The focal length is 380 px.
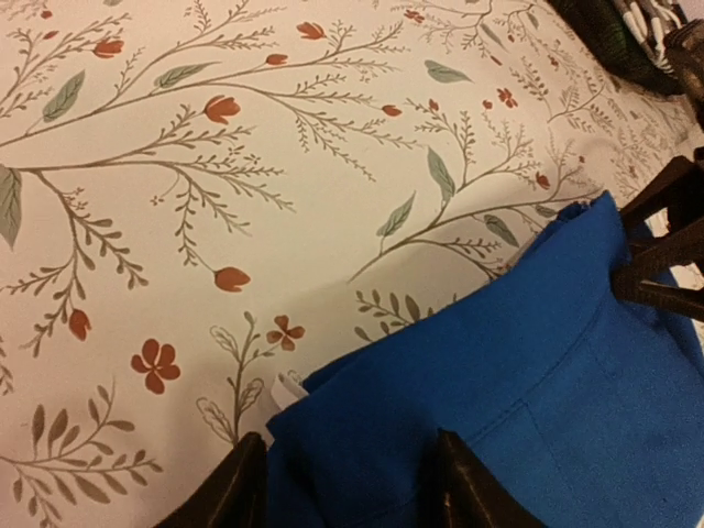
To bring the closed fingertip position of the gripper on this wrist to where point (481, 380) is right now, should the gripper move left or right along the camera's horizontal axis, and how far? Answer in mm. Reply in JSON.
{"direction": "right", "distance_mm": 43}

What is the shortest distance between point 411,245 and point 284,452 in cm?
9.3

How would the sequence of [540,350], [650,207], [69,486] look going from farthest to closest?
[650,207]
[540,350]
[69,486]

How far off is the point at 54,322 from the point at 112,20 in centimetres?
15.5

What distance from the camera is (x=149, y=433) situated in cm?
10.1

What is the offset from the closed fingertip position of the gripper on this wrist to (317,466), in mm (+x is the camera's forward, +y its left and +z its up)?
(2, 9, -7)

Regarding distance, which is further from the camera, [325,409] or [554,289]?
[554,289]

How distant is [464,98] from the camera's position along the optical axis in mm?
194

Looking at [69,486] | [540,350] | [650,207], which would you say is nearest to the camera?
[69,486]

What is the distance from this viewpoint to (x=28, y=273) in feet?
0.331

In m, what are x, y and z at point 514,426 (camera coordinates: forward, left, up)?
(0.121, -0.061, -0.062)

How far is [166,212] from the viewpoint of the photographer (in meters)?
0.125

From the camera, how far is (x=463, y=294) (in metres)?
0.152

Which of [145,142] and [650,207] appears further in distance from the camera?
[650,207]

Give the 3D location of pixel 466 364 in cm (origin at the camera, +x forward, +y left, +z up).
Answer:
(11.3, -3.8, -3.4)

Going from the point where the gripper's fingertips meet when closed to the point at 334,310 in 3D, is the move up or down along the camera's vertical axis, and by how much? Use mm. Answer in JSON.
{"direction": "up", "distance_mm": 33}

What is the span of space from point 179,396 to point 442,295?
10.6 centimetres

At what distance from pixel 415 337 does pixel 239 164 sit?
92 millimetres

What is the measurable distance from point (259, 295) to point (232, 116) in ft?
0.253

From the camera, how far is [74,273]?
10.7 cm

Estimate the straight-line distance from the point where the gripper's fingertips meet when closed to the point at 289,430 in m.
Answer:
0.020

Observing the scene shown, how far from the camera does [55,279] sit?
0.104 meters

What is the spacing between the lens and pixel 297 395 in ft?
0.394

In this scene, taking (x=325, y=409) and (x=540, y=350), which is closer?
(x=325, y=409)

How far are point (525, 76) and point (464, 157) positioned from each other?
0.117 m

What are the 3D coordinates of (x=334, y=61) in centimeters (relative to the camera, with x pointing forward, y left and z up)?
(17.3, 0.7, 10.1)

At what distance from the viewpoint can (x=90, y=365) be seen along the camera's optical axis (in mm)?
101
